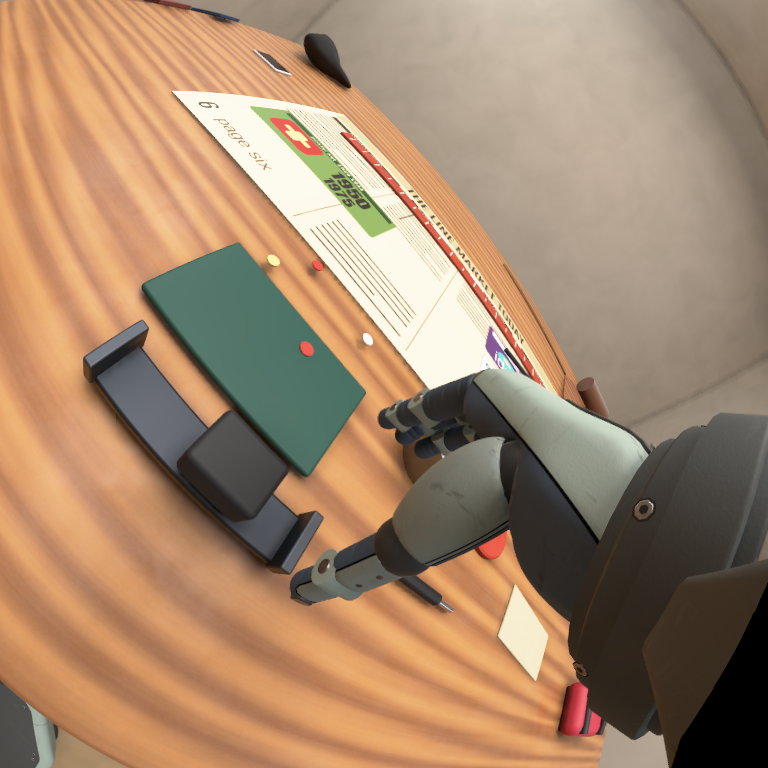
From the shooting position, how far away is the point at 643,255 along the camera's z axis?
1909 mm

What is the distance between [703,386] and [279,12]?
467.2 cm

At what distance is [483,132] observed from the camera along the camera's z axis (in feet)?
6.211

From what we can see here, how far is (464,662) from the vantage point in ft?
1.022

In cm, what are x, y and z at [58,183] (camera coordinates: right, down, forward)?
(-31.8, -19.6, 18.3)

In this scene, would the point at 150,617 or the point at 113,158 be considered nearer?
the point at 150,617

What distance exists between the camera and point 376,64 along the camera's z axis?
5.870 feet

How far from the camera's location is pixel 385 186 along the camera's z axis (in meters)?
0.724

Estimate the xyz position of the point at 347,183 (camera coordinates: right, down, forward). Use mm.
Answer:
(-71, -390, 585)

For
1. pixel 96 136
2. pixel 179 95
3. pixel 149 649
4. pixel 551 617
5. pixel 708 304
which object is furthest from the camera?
pixel 708 304

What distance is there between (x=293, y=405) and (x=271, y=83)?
2.772ft

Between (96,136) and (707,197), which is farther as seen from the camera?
(707,197)

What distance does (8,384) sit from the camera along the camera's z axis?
130mm

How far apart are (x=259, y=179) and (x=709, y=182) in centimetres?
295.0

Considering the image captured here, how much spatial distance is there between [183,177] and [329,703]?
558mm

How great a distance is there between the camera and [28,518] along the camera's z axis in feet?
0.380

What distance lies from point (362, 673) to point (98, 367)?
0.320 meters

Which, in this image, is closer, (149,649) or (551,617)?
(149,649)

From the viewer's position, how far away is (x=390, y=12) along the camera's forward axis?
147.3 cm

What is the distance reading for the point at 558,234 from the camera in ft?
6.941

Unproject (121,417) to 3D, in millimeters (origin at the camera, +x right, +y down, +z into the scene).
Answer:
(-172, 22, 178)

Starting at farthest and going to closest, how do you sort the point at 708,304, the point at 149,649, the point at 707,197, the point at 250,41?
the point at 708,304 → the point at 707,197 → the point at 250,41 → the point at 149,649

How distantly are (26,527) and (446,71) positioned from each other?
9.445ft
